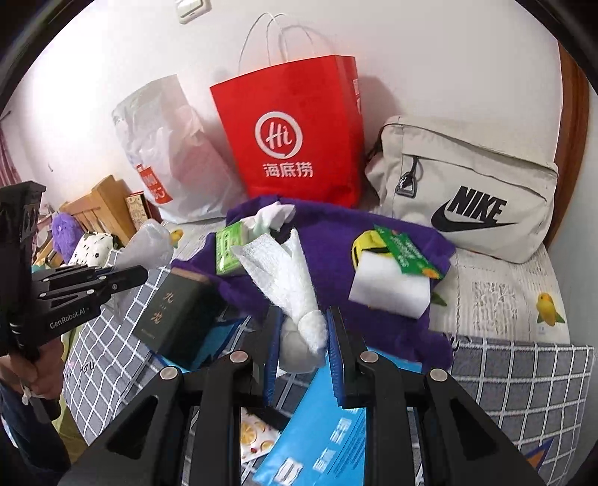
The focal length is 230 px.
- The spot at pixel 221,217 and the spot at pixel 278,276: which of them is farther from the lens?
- the spot at pixel 221,217
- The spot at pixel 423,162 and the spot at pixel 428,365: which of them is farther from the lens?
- the spot at pixel 423,162
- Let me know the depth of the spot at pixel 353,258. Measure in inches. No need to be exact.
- 12 inches
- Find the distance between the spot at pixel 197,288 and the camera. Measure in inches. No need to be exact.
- 11 inches
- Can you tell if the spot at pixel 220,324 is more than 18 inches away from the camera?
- no
